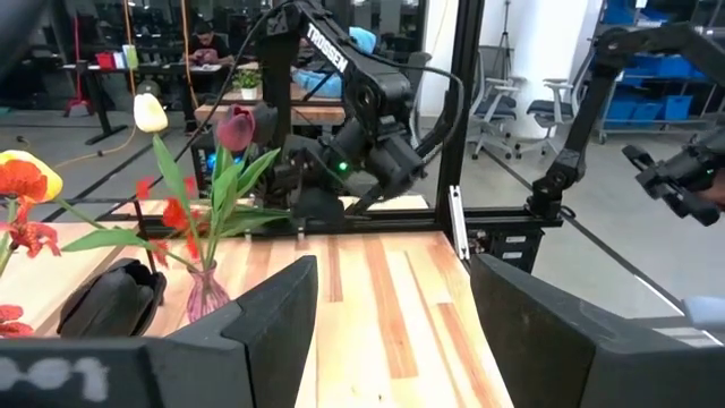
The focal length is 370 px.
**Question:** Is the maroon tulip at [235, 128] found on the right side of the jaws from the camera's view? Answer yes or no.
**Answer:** no

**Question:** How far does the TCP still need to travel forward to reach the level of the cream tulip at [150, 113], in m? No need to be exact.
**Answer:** 0.35 meters

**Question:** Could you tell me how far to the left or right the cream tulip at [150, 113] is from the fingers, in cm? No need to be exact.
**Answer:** 27 centimeters left

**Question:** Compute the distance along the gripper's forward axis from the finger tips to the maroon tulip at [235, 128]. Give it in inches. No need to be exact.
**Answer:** 11 inches

